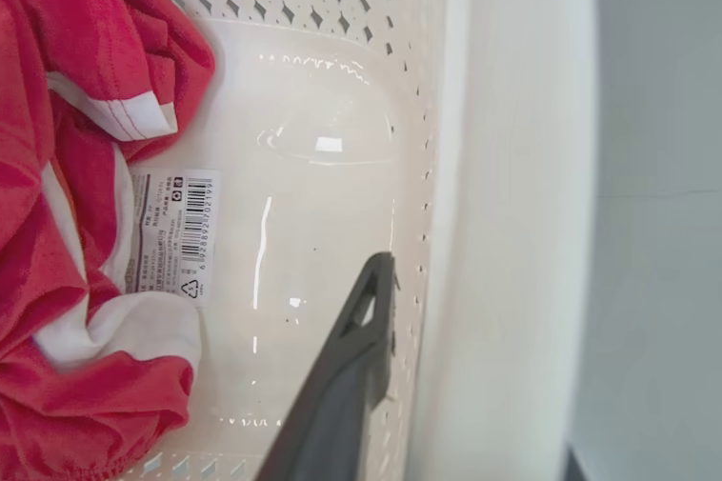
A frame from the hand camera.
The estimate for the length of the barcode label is 4.8 centimeters.
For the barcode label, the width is 2.8 centimeters.
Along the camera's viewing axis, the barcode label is 18.4 centimeters out.
